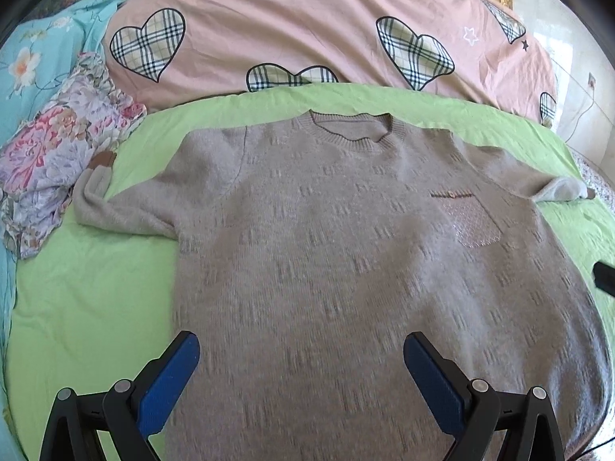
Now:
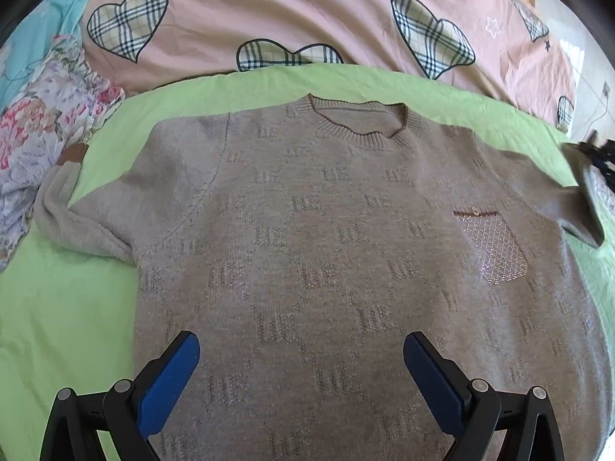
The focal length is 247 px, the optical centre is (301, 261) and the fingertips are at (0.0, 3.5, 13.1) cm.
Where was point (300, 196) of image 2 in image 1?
[306, 186]
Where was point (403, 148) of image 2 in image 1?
[388, 149]
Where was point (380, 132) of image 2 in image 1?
[369, 138]
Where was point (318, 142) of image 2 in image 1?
[319, 147]
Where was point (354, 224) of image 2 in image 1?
[348, 203]
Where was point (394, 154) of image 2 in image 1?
[381, 154]
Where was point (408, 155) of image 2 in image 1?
[392, 154]
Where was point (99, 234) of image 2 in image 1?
[143, 214]
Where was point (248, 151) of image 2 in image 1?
[263, 155]
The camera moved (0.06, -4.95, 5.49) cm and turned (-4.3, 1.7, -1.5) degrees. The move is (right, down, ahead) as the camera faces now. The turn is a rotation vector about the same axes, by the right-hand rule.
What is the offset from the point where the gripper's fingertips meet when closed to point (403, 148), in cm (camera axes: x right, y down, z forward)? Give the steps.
Match in image 1: (388, 149)
Lens distortion: noticeable, but triangulation still works here
Without the rotation = (388, 149) rotated by (4.3, -1.7, 1.5) degrees = (386, 129)
Shift in y = 129 - 148 = -19 px
Pixels from centre = 129 - 261 = -132 px
Depth = (focal length * move down - pixels from centre * move ahead) / shift = (247 * (-4.95) - (-132) * 5.49) / (-19) = (-1222.65 - (-724.68)) / (-19) = -497.97 / (-19) = 26.2 cm
Right of the camera ≈ 12.5 cm
Down from the camera ≈ -13.8 cm
From the fingertips = (right, down, depth) - fingertips = (12.5, -13.8, 26.2) - (0.0, 3.5, 13.1) = (12.5, -17.3, 13.1) cm
Between the fingers? no
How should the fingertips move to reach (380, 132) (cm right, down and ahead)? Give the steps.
Match in image 1: (369, 138)
Lens distortion: too large to triangulate
Depth by eye ≈ 26.3 cm
Right of the camera ≈ 9.7 cm
Down from the camera ≈ -15.8 cm
From the fingertips = (right, down, depth) - fingertips = (9.7, -15.8, 26.3) - (0.0, 3.5, 13.1) = (9.7, -19.3, 13.2) cm
Between the fingers? no
